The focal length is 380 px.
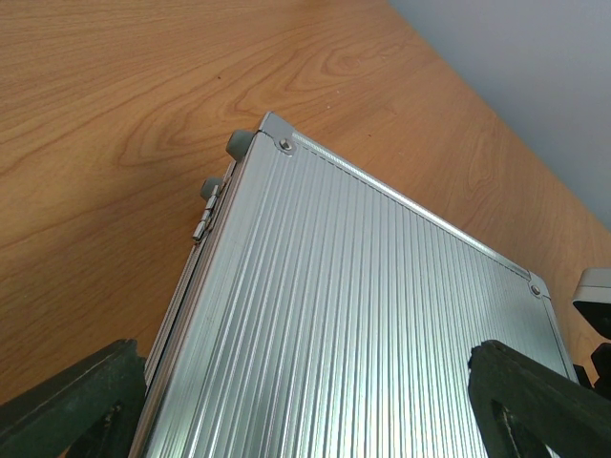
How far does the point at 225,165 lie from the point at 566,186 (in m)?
0.629

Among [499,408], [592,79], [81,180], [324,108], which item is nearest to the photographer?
[499,408]

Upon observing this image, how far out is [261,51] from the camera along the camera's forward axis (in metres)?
0.325

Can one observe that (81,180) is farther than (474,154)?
No

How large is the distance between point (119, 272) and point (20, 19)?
0.162 metres

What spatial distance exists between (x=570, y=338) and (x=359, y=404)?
0.346 metres

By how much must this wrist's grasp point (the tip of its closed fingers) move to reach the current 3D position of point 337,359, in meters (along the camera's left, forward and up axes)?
(-0.009, 0.020, -0.005)

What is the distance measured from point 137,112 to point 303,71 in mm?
180

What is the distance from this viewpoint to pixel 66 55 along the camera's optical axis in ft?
0.690

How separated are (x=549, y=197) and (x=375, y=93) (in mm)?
331

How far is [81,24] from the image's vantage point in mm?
229

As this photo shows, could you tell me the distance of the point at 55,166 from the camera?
174 millimetres

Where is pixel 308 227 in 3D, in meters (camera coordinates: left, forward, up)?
(-0.002, 0.138, 0.001)

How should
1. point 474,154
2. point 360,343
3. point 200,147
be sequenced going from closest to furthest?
point 360,343
point 200,147
point 474,154

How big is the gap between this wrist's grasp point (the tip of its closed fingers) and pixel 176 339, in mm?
35

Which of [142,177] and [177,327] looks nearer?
[177,327]

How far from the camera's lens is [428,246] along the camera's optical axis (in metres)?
0.180

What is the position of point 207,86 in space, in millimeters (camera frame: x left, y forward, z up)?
(67, 262, 101)

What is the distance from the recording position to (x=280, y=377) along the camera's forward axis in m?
0.101

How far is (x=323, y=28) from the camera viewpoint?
422mm

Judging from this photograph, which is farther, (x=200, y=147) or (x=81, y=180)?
(x=200, y=147)

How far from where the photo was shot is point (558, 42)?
0.585 m

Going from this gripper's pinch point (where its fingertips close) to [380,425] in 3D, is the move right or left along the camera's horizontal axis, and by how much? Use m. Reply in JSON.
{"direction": "right", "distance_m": 0.022}

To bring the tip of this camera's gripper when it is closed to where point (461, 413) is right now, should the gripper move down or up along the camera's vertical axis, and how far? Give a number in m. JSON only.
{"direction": "down", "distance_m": 0.032}

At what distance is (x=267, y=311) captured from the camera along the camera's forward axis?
0.109m

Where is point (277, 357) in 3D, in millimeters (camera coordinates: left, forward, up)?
(7, 103, -35)

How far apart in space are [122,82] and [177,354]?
194 millimetres
